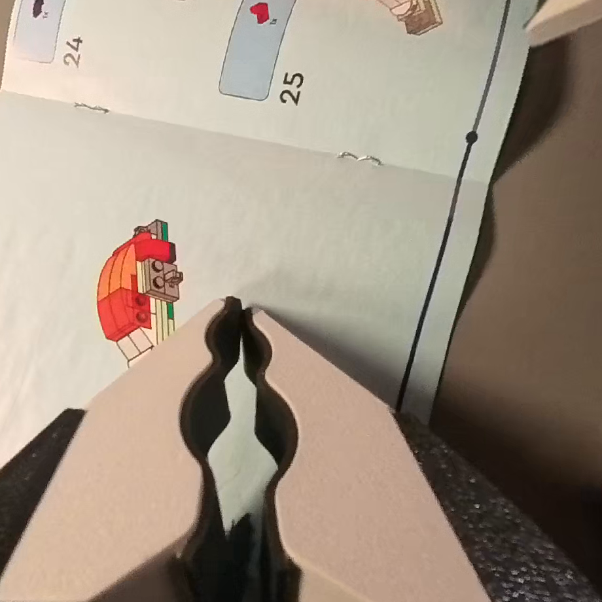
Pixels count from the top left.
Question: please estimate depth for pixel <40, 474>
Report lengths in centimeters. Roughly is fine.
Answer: about 7 centimeters

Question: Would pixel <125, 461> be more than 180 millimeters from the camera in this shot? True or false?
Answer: false

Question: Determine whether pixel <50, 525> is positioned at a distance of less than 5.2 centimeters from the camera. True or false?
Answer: false

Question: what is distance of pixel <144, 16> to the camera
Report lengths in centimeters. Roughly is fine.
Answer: about 19 centimeters

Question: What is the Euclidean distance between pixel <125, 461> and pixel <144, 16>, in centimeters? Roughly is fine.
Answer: about 17 centimeters

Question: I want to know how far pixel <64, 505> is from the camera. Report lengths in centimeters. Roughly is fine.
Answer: about 7 centimeters

